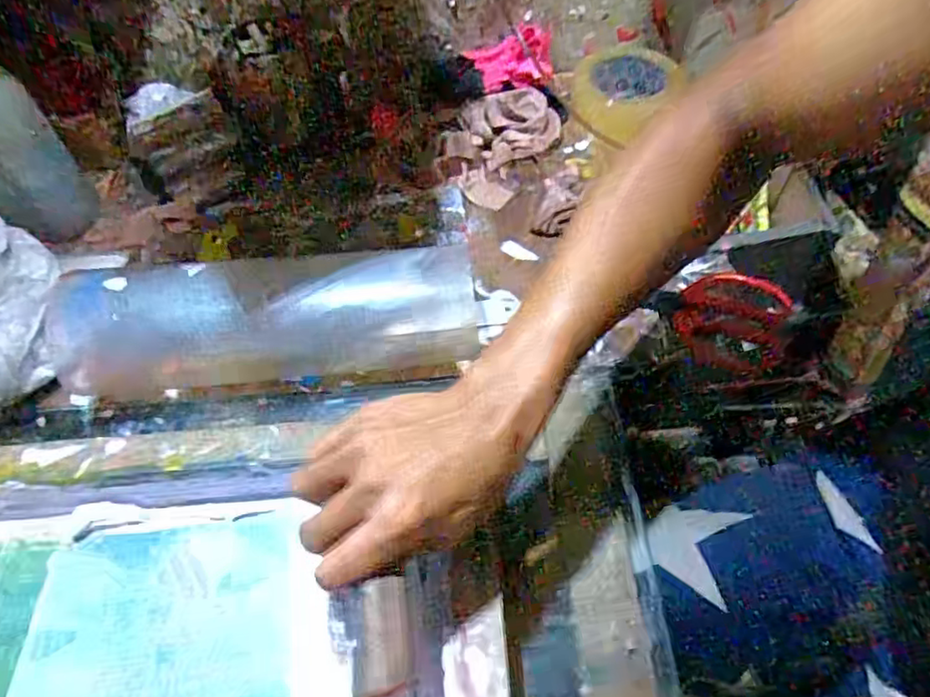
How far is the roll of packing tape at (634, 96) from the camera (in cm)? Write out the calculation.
Edge pixels: (589, 130), (665, 54)
True span ≈ 11.2 cm
Span in pixels = √((665 − 589)² + (130 − 54)²) = 107 px
Focal length ≈ 620 px
Distance from the camera = focal length × true span / span in pixels = 620 × 11.2 / 107 = 64.9 cm
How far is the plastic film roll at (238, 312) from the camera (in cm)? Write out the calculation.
Edge pixels: (53, 339), (476, 306)
True span ≈ 33.1 cm
Span in pixels = √((476 − 53)² + (339 − 306)²) = 424 px
Distance from the camera = focal length × true span / span in pixels = 620 × 33.1 / 424 = 48.4 cm
